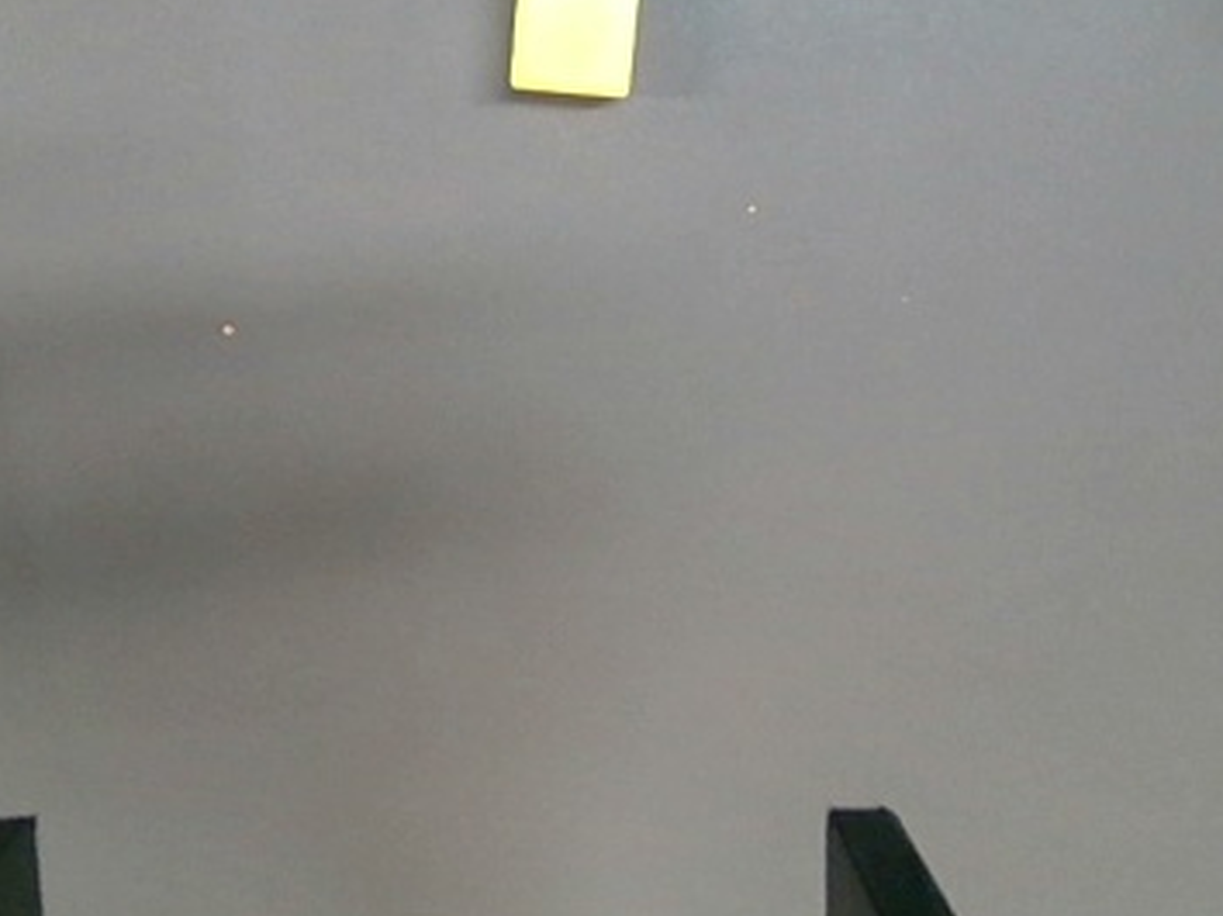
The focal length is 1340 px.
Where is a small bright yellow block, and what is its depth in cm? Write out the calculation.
Pixel: (571, 15)
Opposite edges: (517, 28), (634, 37)
Apparent size = √((634 - 517)² + (37 - 28)²) = 117 px
Actual size ≈ 4.8 cm
Depth = focal length × actual size / apparent size = 1340 × 4.8 / 117 = 55.0 cm
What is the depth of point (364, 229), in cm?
61.1
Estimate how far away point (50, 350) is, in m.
0.624
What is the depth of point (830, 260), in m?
0.610
